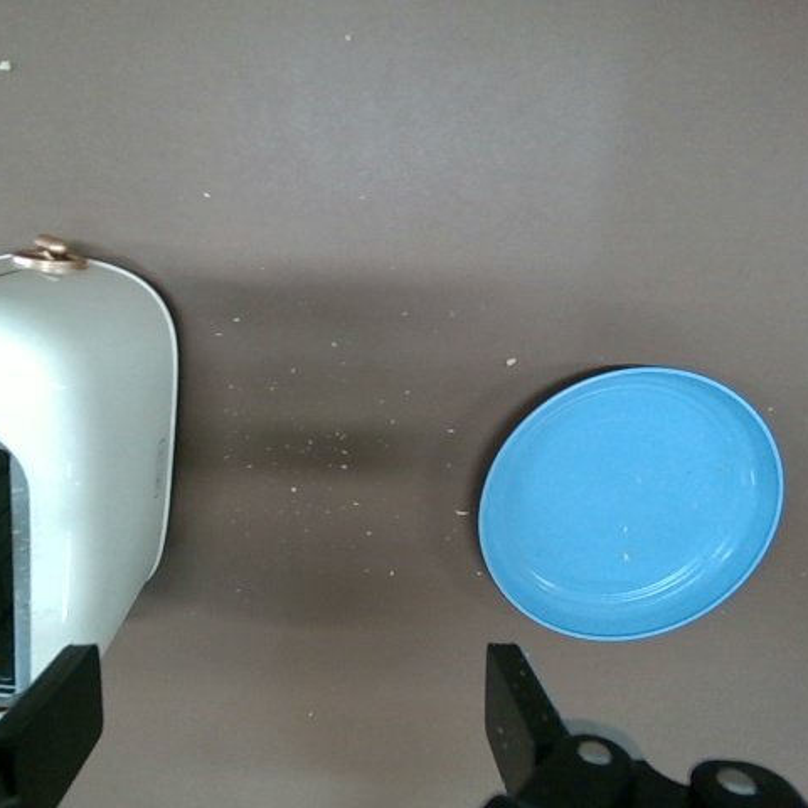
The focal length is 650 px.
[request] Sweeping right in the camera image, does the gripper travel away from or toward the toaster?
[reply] away from
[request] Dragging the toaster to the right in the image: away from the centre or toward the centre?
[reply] toward the centre
